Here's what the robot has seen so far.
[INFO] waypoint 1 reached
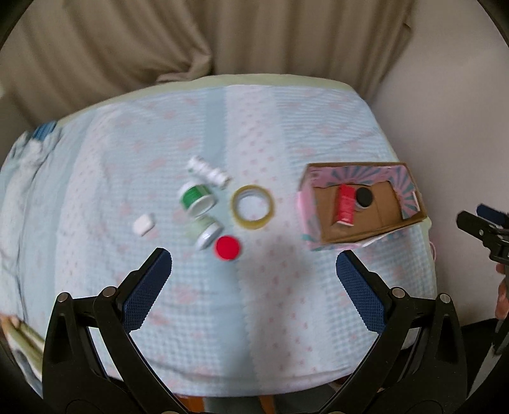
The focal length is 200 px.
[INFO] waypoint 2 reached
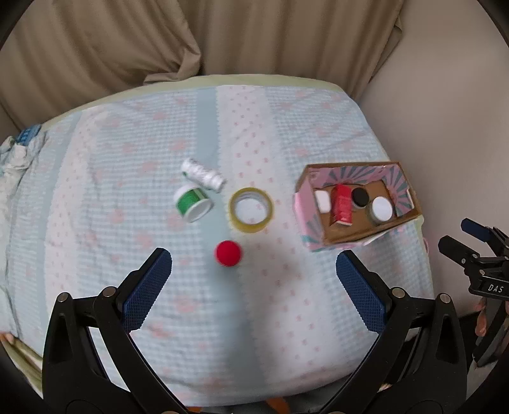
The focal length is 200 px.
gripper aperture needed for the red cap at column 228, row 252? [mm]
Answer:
Looks like 54 mm.
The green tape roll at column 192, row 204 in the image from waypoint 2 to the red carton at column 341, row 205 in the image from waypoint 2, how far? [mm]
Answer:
About 333 mm, straight-line.
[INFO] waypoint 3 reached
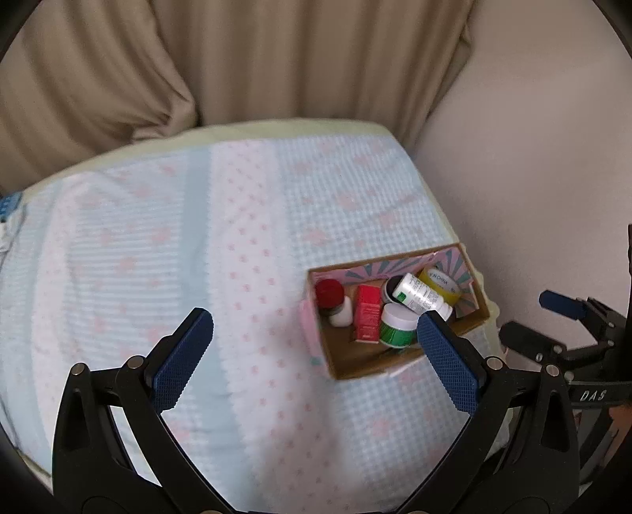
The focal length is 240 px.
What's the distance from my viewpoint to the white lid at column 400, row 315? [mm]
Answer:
The white lid at column 400, row 315 sits about 368 mm away.
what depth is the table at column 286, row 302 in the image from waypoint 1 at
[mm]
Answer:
Close to 368 mm.
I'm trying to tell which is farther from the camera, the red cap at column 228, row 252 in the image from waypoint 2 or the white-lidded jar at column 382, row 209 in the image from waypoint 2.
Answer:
The white-lidded jar is further away.
